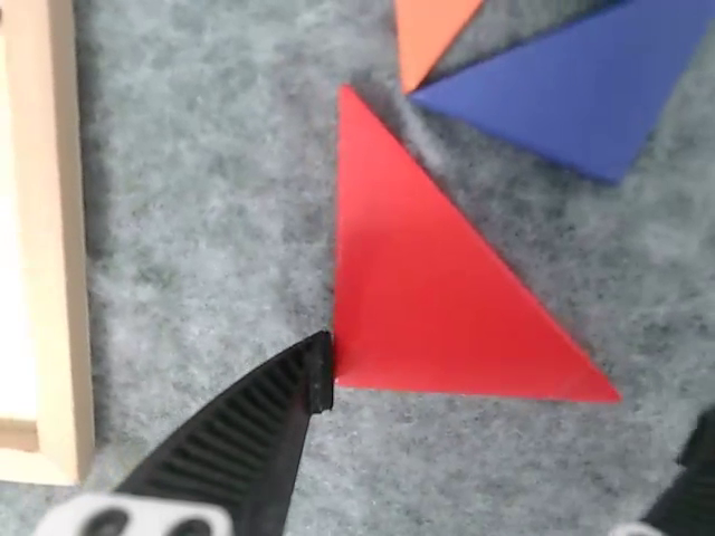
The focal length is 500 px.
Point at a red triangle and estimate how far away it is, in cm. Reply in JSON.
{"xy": [436, 303], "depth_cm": 11.3}
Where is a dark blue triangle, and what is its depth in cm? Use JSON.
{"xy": [570, 84], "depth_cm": 10.2}
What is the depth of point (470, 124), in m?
0.106
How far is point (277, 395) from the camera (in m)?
0.103
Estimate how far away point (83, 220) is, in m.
0.118
